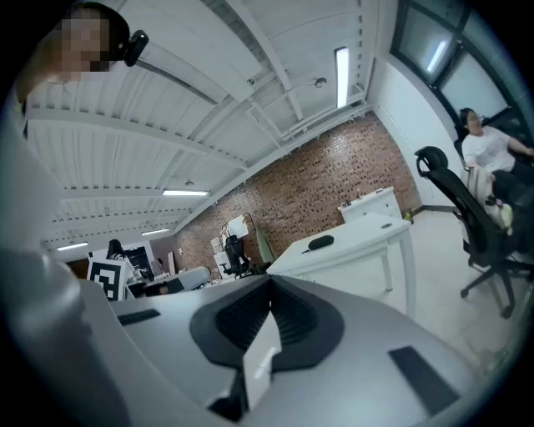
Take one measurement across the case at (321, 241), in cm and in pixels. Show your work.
True size ≈ 16.2 cm
Endpoints: (307, 246), (333, 238)
Apparent size = sqrt((333 - 307)^2 + (246 - 238)^2) = 27 px
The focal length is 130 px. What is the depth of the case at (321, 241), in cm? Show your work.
Distance = focal length * true size / apparent size = 130 * 16.2 / 27 = 78.0 cm
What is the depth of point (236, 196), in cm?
349.7
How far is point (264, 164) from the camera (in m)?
2.992
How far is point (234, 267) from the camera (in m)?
2.475
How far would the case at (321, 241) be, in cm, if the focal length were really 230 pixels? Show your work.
Distance = focal length * true size / apparent size = 230 * 16.2 / 27 = 138.0 cm
